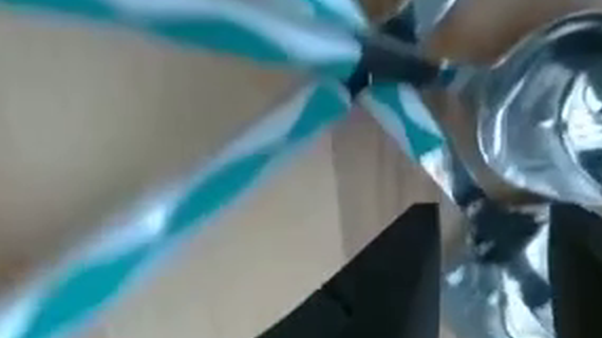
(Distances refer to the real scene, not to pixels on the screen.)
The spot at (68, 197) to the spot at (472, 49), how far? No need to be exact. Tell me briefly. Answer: Straight line: 7 cm.
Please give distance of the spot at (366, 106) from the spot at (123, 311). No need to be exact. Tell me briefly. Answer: About 7 cm apart.
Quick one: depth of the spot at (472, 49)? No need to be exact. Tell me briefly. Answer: Roughly 11 cm from the viewpoint.
